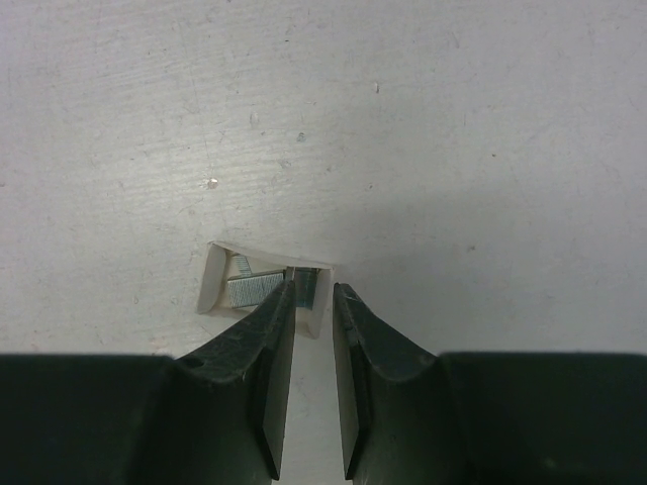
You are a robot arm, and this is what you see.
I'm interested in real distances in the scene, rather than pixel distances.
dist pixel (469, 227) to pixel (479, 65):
70 mm
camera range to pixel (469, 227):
174 mm
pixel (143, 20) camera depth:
165 mm
